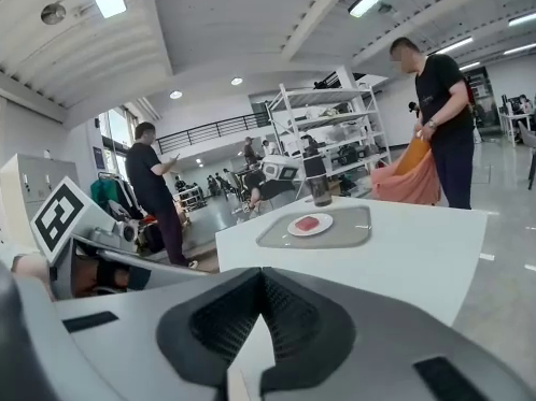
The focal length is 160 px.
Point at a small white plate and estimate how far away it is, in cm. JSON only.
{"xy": [325, 219], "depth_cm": 52.9}
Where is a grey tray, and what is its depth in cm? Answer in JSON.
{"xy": [349, 231], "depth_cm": 41.6}
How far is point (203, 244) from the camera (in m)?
2.30
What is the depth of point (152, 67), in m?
1.72
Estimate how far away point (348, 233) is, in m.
0.41
